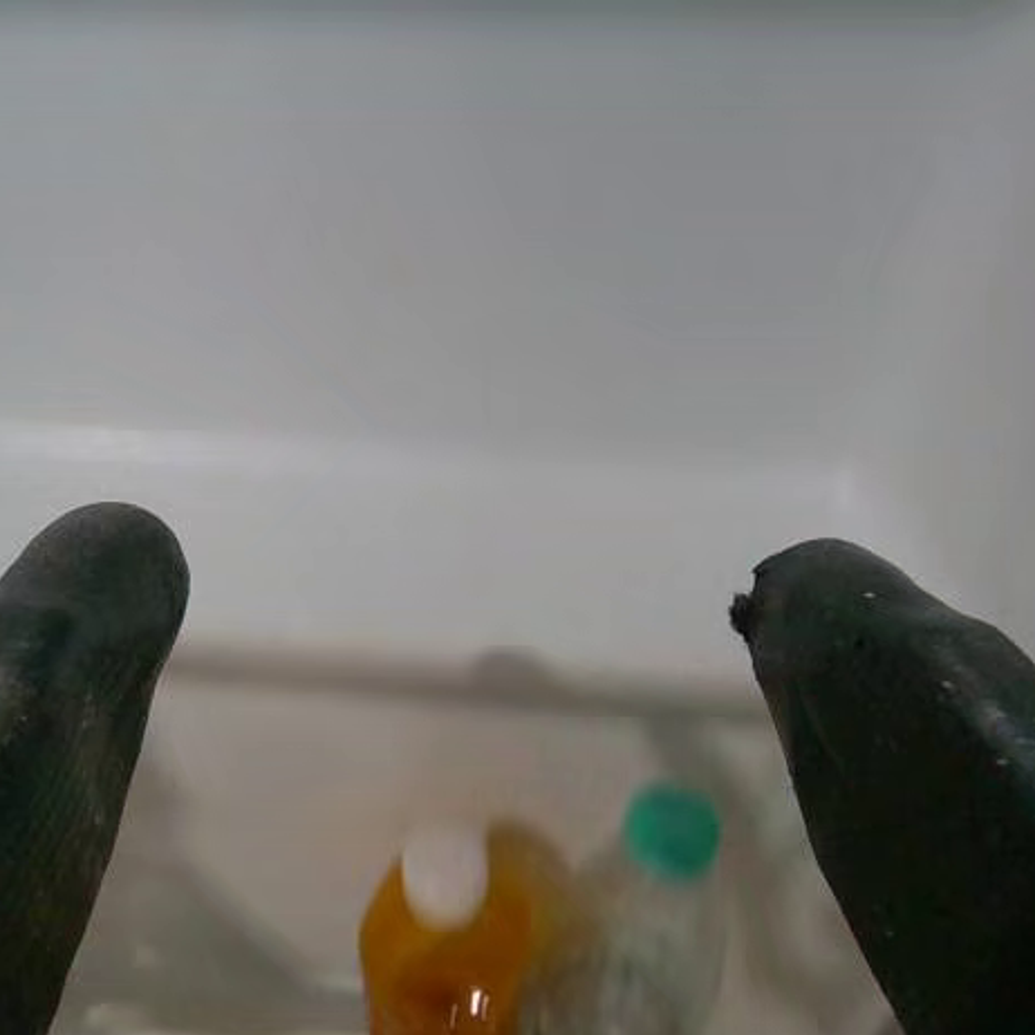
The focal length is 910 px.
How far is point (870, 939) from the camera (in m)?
0.078
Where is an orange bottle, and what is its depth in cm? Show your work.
Position in the image: (444, 942)
Endpoints: (366, 909), (527, 972)
Size in pixels = sqrt((527 - 366)**2 + (972 - 909)**2) = 173 px
True size ~ 5.9 cm
Distance = focal length * true size / size in pixels = 910 * 5.9 / 173 = 31.0 cm
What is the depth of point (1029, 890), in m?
0.060
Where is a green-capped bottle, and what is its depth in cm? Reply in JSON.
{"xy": [646, 928], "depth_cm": 29.5}
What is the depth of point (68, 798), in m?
0.069
